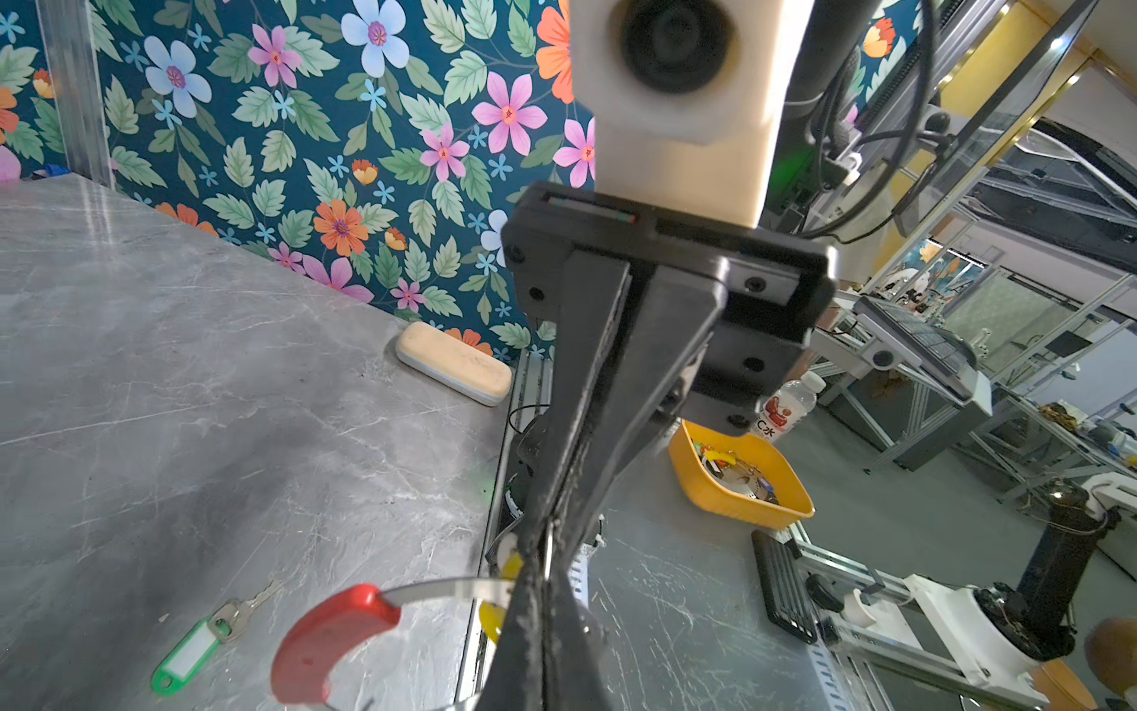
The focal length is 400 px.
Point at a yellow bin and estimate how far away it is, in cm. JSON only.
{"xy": [712, 497], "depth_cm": 61.7}
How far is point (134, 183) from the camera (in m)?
0.641
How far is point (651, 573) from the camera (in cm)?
51.4
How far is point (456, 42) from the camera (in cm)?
52.2
